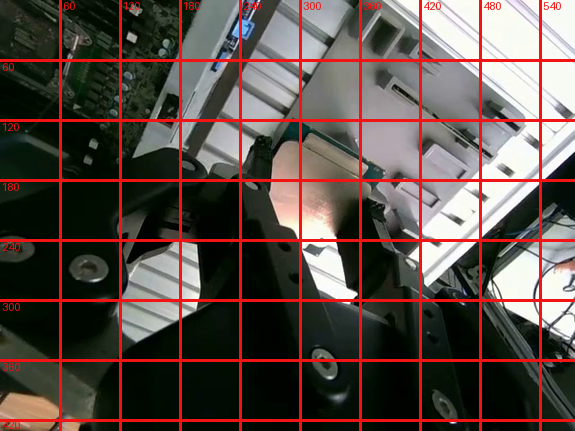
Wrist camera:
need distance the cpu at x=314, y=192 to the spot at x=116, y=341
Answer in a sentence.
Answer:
The straight-line distance between the cpu at x=314, y=192 and the spot at x=116, y=341 is 97 mm.
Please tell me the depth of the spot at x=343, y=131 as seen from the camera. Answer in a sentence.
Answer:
From the lens, the spot at x=343, y=131 is about 380 mm away.
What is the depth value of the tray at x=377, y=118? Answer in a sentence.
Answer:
In this image, the depth of the tray at x=377, y=118 is roughly 373 mm.
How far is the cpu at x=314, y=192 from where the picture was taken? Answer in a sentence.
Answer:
The z-distance from the camera to the cpu at x=314, y=192 is 145 mm.
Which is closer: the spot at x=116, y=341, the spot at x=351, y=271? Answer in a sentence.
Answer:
In this photo, of the spot at x=116, y=341 and the spot at x=351, y=271, the one closer to the camera is the spot at x=116, y=341.
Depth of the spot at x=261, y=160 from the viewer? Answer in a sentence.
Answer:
The spot at x=261, y=160 lies at roughly 130 mm from the camera.
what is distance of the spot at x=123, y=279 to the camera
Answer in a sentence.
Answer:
The camera depth at the spot at x=123, y=279 is 66 mm.
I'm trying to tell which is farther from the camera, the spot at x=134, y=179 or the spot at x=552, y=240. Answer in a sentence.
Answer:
Looking at the spot at x=134, y=179 and the spot at x=552, y=240, the one further back is the spot at x=552, y=240.
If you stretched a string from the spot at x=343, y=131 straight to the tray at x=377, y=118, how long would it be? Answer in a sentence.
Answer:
The spot at x=343, y=131 and the tray at x=377, y=118 are 38 mm apart.
